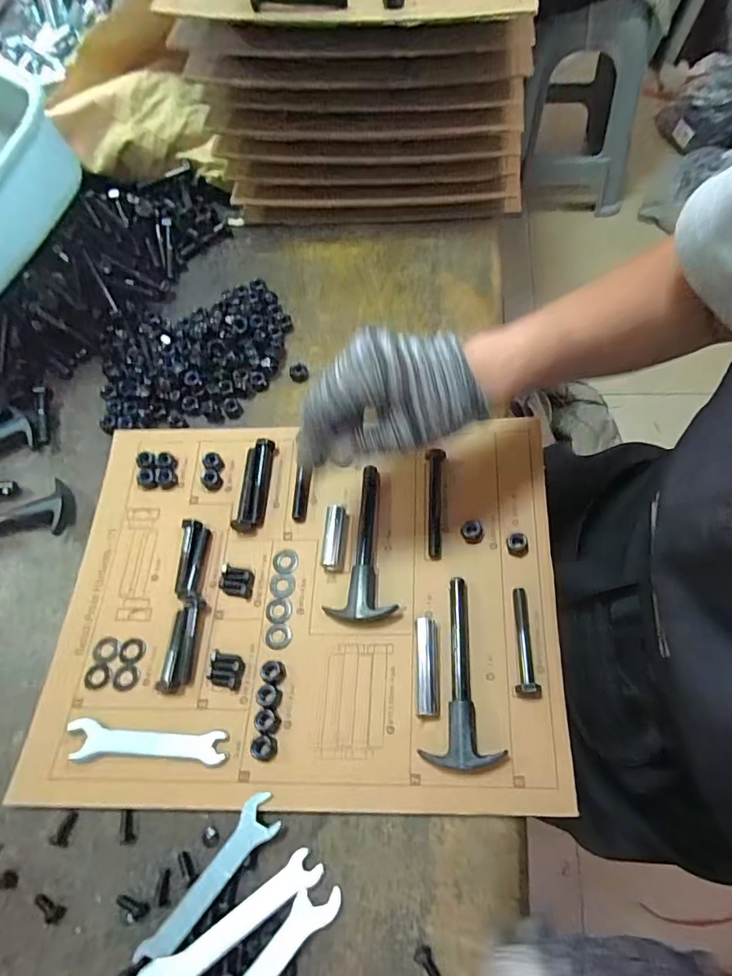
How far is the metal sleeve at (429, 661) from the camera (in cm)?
34.4
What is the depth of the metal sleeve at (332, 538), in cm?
38.7
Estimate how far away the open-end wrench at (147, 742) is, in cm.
33.4
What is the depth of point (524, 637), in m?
0.34
